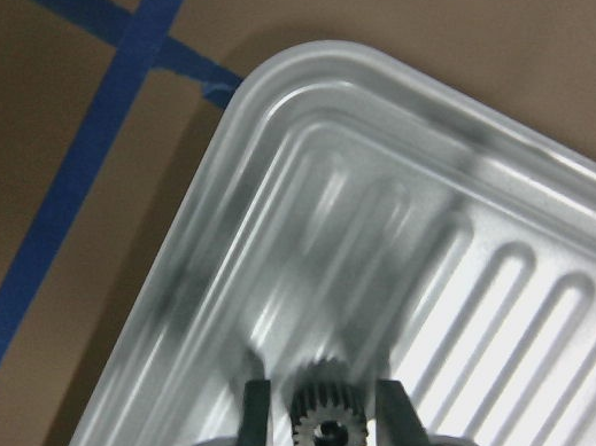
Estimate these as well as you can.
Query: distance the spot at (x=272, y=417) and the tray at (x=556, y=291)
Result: 9.0 cm.
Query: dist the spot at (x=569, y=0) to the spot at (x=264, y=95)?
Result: 8.5 cm.
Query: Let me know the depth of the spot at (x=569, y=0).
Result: 14.4 cm.
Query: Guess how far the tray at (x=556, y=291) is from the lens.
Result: 15.6 cm.
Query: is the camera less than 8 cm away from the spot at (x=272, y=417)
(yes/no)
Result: No.
